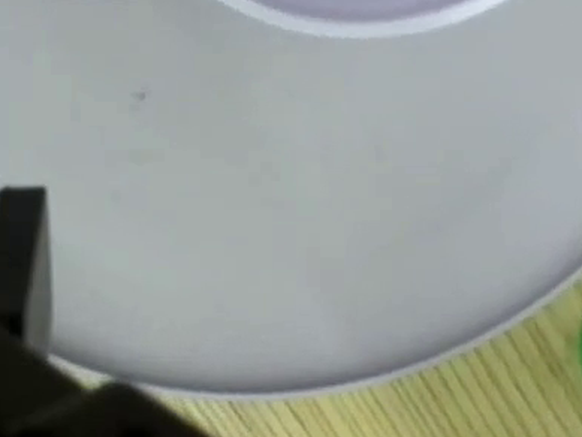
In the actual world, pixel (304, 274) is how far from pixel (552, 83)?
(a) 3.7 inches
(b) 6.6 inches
(a) 3.7 inches

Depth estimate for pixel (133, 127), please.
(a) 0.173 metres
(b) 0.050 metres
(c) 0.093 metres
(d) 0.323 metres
(d) 0.323 metres

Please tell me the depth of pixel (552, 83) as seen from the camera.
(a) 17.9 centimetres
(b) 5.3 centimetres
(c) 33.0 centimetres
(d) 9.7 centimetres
(c) 33.0 centimetres

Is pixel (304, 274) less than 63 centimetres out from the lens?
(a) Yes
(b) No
(a) Yes

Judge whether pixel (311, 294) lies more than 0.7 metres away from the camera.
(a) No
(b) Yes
(a) No

